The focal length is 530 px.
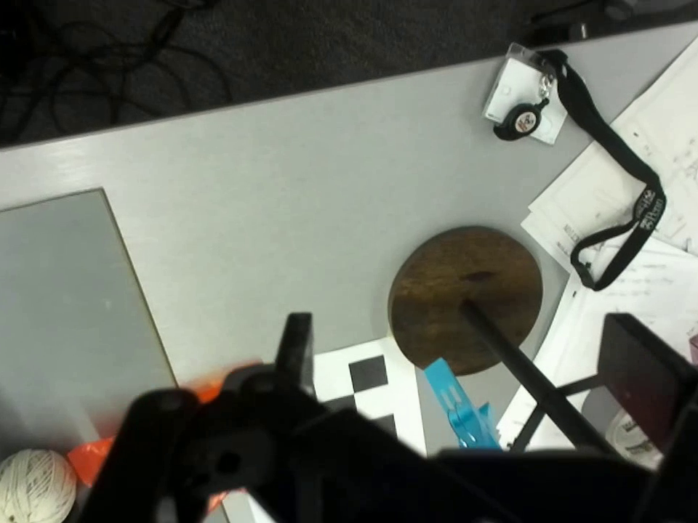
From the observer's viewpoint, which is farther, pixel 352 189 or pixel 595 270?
pixel 595 270

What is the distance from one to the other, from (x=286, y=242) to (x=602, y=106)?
13.05 inches

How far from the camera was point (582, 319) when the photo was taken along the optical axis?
605mm

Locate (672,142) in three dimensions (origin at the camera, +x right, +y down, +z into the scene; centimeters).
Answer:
(32.7, -12.0, 53.9)

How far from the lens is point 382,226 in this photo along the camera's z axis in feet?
1.715

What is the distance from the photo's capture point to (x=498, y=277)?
21.65 inches

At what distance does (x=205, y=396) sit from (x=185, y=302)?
10.3cm

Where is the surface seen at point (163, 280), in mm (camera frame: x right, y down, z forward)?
(-175, 17, 502)

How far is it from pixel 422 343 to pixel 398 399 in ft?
0.275

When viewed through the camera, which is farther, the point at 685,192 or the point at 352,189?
the point at 685,192

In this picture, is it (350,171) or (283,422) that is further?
(350,171)

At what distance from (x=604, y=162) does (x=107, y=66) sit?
3.776ft

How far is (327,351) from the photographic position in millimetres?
567

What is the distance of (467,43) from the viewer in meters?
1.382

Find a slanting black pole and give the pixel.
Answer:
[522, 362]

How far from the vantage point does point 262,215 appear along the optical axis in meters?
0.496

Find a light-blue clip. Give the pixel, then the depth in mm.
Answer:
(454, 395), 448 mm

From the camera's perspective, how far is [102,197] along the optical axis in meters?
0.464

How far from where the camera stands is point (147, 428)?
100 millimetres
